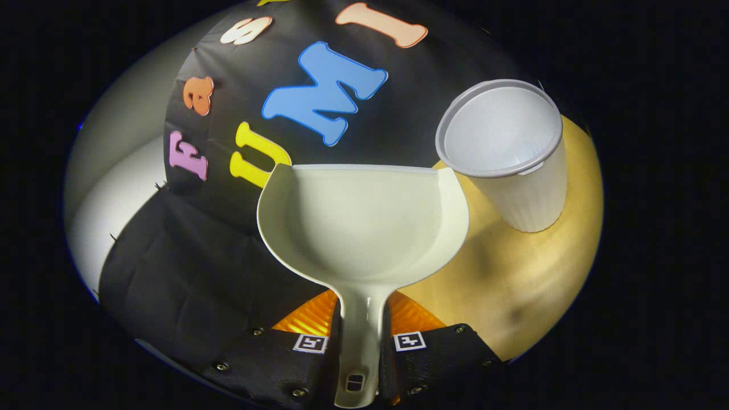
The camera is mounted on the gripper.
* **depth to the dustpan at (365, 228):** 162 mm
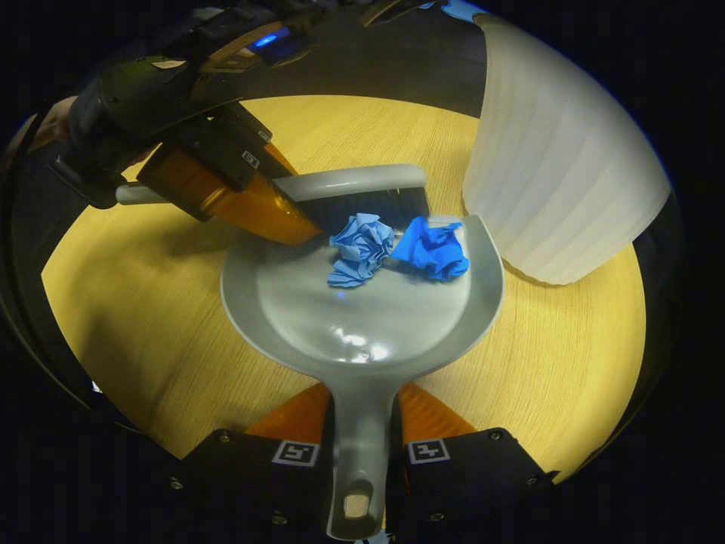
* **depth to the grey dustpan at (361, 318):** 163 mm
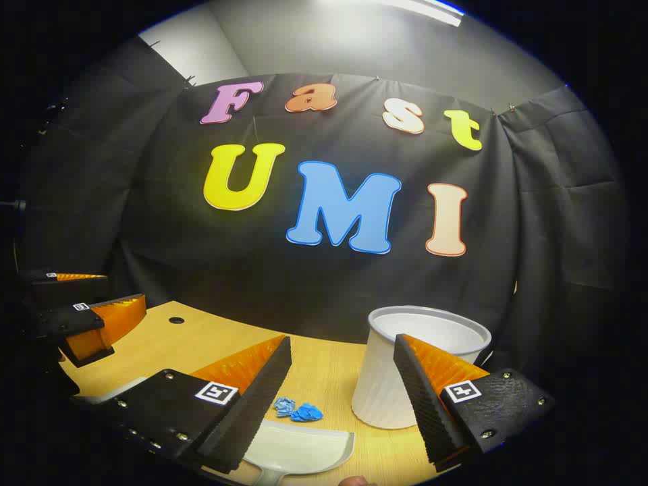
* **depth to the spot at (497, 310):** 534 mm
